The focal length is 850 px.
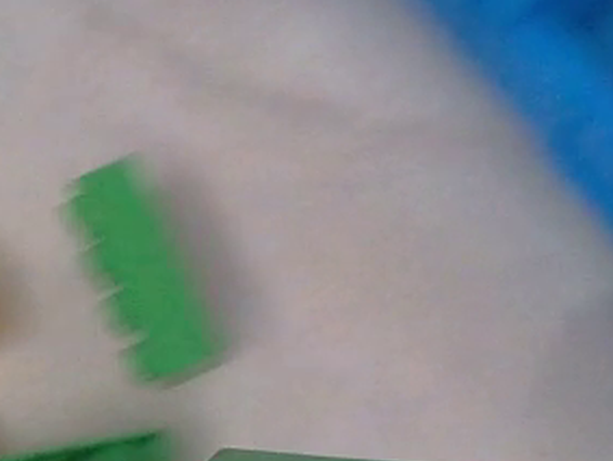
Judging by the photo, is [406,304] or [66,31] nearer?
[406,304]

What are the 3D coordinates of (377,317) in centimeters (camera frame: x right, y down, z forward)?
(2.3, 2.8, 27.3)

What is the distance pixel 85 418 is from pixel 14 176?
8.4 centimetres

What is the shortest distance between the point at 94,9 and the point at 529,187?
0.162 meters

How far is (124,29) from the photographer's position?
0.976ft

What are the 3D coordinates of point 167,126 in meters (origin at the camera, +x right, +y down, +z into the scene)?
(-0.047, -0.035, 0.288)

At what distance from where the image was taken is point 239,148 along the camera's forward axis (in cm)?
28.7

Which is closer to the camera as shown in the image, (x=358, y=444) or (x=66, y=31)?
(x=358, y=444)

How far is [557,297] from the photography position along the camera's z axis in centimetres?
27.6

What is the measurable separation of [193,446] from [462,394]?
0.085m

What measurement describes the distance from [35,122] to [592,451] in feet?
0.690

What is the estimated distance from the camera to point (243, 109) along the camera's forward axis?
0.291 metres

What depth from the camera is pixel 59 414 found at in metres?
0.260

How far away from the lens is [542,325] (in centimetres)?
27.4

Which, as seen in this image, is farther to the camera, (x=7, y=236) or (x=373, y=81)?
(x=373, y=81)

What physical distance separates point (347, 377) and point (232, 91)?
104mm

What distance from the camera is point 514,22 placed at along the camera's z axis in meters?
0.239

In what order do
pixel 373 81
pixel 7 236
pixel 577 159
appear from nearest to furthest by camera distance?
pixel 577 159
pixel 7 236
pixel 373 81

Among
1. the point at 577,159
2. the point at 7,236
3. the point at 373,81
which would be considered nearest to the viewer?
the point at 577,159

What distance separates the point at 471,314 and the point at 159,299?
10.1cm

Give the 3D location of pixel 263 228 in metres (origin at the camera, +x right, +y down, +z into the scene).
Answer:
(-0.014, -0.001, 0.280)

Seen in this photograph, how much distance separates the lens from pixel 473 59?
272 millimetres

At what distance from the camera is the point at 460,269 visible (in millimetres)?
278
